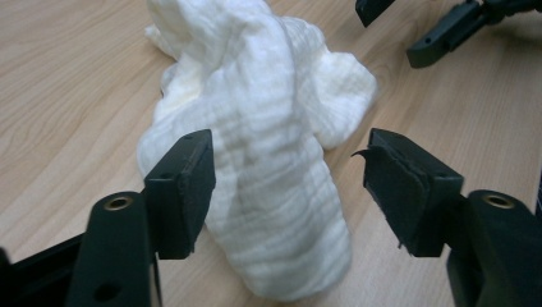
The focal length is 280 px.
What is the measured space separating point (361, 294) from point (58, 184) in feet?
0.559

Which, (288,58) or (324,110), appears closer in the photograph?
(288,58)

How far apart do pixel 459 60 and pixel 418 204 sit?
21.1cm

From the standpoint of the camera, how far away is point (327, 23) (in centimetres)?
24.2

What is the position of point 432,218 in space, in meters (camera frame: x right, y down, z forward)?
(0.043, 0.017, 0.073)

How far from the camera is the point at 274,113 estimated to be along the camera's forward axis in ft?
0.338

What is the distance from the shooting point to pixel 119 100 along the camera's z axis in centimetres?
18.6

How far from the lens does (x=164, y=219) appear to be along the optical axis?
0.236ft

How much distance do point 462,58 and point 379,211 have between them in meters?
0.166

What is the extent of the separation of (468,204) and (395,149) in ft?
0.086

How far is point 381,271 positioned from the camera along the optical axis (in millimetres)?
138

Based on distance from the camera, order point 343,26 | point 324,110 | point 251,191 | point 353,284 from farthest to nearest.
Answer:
1. point 343,26
2. point 324,110
3. point 353,284
4. point 251,191

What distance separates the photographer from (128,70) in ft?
0.657

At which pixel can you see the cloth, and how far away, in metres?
(267, 147), 0.102 metres

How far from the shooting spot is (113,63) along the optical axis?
0.667 feet

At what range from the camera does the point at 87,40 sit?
0.705 ft

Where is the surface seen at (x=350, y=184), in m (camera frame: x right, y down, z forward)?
(0.047, 0.018, 0.162)

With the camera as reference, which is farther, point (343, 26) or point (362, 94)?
point (343, 26)
